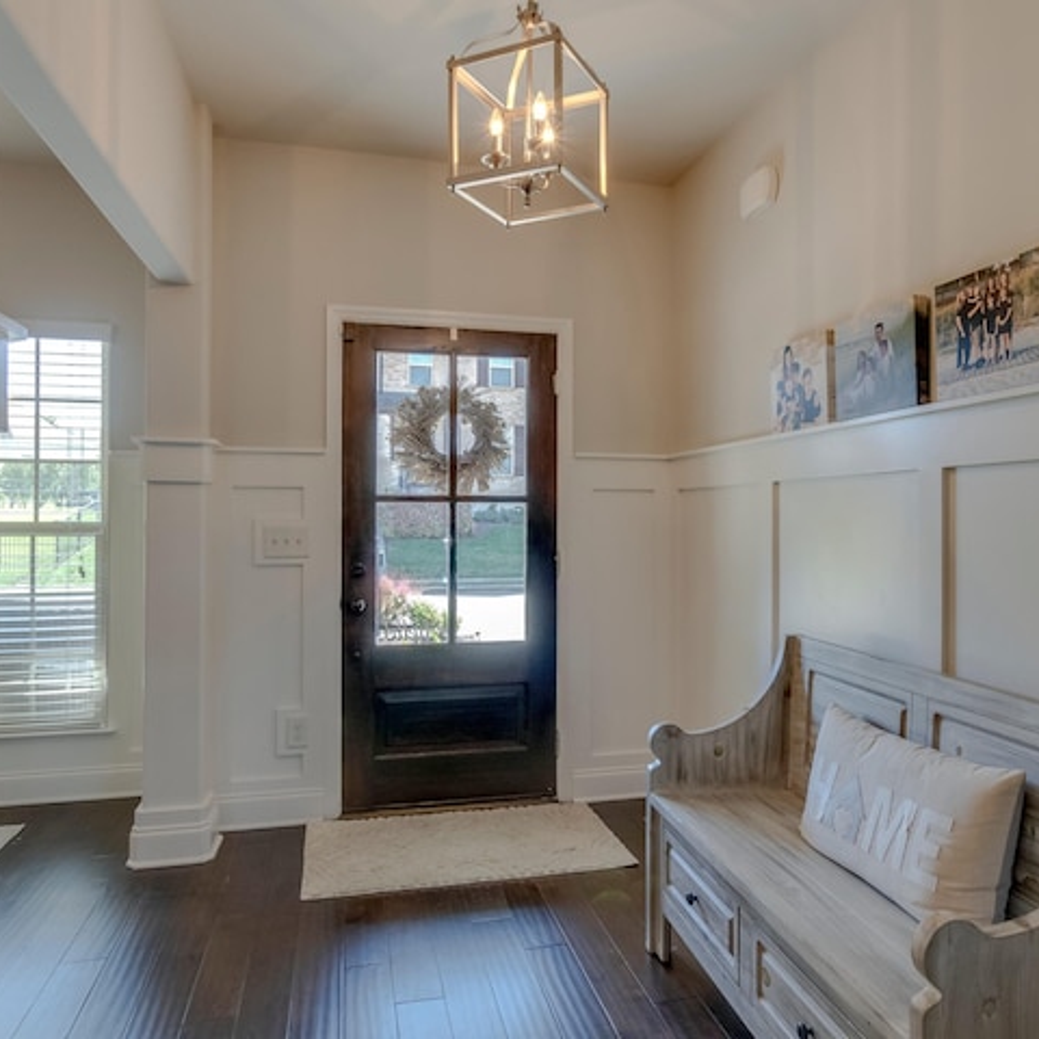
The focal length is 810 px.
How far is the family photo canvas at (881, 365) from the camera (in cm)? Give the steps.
Edge pixels: (883, 301), (883, 413)
Physical size ≈ 31.0 cm
Apparent size = 413 - 301 = 112 px
Distance = focal length × physical size / apparent size = 810 × 31.0 / 112 = 224.2 cm
